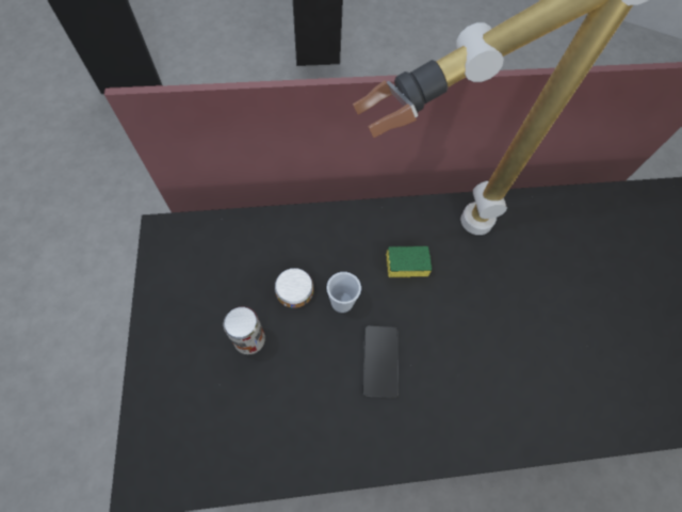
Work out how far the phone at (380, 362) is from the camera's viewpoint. The phone at (380, 362) sits about 92.3 cm away.
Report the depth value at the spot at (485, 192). That's 98.0 cm.
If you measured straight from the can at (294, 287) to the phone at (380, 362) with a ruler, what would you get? About 24.6 cm.
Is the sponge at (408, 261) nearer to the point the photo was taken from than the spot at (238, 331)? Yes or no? no
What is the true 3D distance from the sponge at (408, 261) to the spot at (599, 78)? I'd say 64.7 cm.
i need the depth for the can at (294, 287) It's 96.2 cm away.
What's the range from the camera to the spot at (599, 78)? About 105.4 cm from the camera.
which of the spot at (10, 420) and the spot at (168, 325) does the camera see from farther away The spot at (10, 420), by depth.
